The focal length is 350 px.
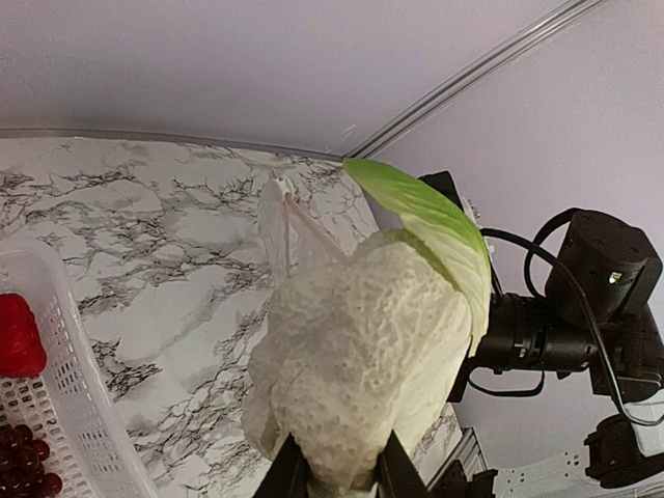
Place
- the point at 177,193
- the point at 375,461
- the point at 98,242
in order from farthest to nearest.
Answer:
the point at 177,193 → the point at 98,242 → the point at 375,461

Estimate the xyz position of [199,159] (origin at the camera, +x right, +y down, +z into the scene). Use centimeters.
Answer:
(-21.9, -15.2, 50.9)

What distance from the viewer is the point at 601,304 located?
17.2cm

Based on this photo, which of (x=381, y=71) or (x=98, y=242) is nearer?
(x=98, y=242)

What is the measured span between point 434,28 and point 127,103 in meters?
0.497

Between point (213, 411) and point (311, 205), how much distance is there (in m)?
0.413

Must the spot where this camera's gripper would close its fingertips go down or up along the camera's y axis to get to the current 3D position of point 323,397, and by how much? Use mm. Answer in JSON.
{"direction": "up", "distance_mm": 21}

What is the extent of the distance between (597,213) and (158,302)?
0.437 meters

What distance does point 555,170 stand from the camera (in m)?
0.580

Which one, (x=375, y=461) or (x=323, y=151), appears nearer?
(x=375, y=461)

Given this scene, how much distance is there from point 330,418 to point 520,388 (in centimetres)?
76.3

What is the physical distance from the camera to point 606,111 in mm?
495

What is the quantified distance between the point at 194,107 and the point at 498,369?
519mm

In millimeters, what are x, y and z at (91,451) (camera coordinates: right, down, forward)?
(-220, 174, 224)

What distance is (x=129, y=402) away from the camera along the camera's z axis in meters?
0.302

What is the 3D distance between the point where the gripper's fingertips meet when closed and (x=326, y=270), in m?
0.049

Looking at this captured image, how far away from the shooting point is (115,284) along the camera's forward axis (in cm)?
34.4

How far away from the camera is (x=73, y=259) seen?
1.034 ft

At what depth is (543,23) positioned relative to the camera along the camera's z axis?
518 millimetres

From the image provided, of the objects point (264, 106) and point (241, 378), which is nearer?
point (241, 378)

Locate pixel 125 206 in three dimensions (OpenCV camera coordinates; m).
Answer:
(-0.272, -0.062, 0.387)

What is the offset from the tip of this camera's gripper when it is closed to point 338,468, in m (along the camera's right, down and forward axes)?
(-0.001, -0.007, -0.027)

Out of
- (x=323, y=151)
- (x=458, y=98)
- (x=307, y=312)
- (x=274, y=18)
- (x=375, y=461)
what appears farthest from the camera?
(x=323, y=151)

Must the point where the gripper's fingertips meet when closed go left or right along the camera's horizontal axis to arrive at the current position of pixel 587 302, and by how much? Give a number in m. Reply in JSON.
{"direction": "right", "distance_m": 0.152}

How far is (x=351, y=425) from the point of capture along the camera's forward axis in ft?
0.230

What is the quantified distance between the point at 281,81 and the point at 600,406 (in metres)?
0.875

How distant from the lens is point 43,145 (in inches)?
12.66
